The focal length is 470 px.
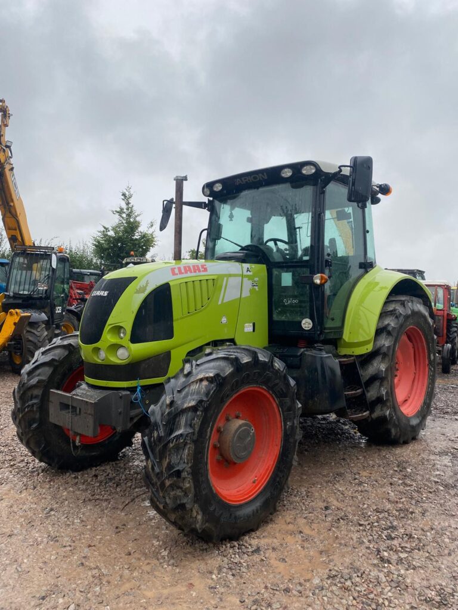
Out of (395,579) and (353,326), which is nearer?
(395,579)

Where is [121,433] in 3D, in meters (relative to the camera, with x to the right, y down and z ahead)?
(-0.92, 1.10, 4.00)

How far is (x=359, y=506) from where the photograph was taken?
333cm

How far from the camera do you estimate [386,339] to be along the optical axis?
431cm

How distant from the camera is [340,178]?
13.8 ft

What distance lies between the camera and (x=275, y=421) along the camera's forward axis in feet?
10.7

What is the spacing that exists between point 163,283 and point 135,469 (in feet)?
5.75

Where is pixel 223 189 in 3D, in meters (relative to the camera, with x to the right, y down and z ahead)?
(-0.05, -1.10, 4.44)

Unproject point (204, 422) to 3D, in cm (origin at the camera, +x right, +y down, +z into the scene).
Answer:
(-14, 69, 273)

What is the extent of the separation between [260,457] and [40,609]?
1.56 meters

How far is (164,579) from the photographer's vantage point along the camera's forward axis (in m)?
2.52

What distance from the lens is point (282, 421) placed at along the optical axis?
3230mm

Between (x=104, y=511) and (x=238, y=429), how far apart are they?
1.18 m

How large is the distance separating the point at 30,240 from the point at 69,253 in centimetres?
1982

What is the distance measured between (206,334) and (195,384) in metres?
0.78

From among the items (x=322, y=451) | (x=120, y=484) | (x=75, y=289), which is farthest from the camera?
(x=75, y=289)

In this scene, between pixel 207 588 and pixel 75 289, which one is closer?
pixel 207 588

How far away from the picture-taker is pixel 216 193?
14.8 ft

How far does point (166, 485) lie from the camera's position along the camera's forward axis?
8.59 ft

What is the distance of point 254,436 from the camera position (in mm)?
3135

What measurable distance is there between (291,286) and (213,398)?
1552 millimetres

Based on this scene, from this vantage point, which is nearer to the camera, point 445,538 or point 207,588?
point 207,588

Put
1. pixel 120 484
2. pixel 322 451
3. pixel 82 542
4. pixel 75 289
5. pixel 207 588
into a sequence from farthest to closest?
pixel 75 289 → pixel 322 451 → pixel 120 484 → pixel 82 542 → pixel 207 588
